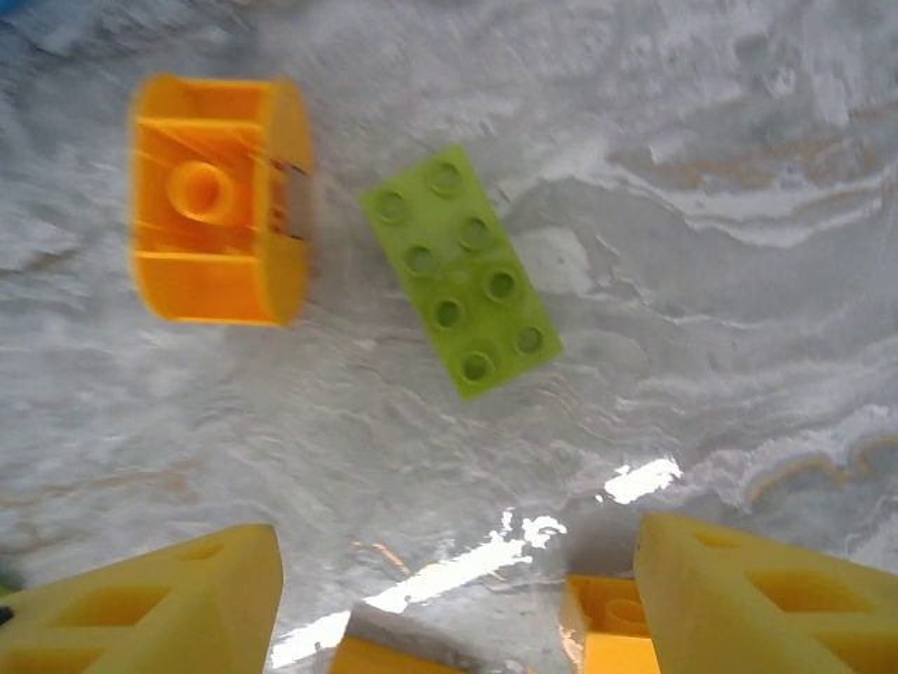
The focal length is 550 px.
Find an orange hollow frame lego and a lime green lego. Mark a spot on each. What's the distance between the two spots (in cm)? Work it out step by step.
Orange hollow frame lego: at (222, 167), depth ≈ 13.4 cm
Lime green lego: at (438, 228), depth ≈ 14.6 cm
Offset across the image ≈ 5.5 cm
Depth offset = 14.6 - 13.4 = 1.2 cm
Distance = sqrt(offset across the image^2 + depth offset^2) = sqrt(5.5^2 + 1.2^2) = 5.6 cm
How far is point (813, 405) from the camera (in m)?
0.166
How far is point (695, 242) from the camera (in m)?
0.164
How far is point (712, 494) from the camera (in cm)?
16.9
